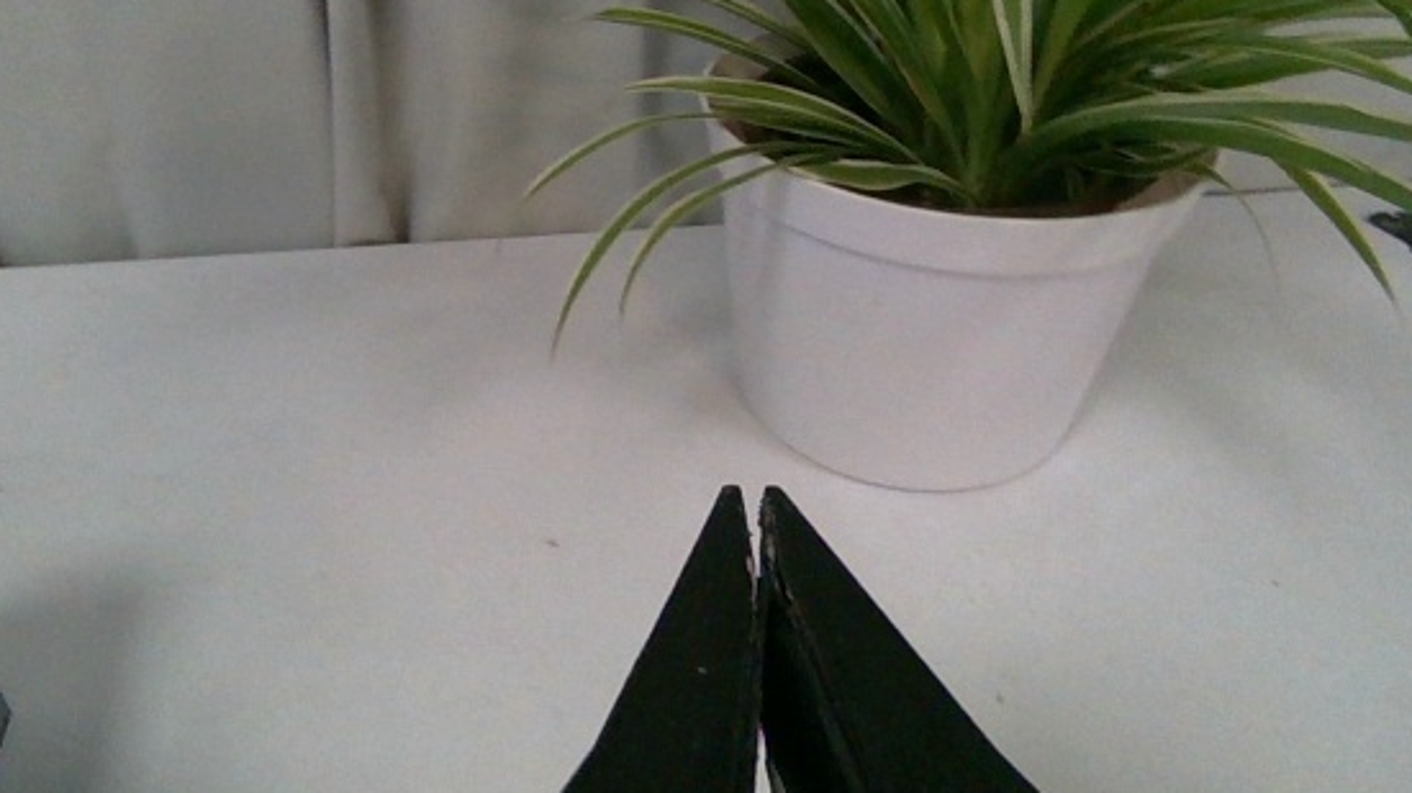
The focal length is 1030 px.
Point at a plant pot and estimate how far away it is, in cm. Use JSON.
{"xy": [940, 337], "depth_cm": 33.7}
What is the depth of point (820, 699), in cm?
7.1
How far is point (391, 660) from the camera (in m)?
0.325
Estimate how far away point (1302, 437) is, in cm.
41.9
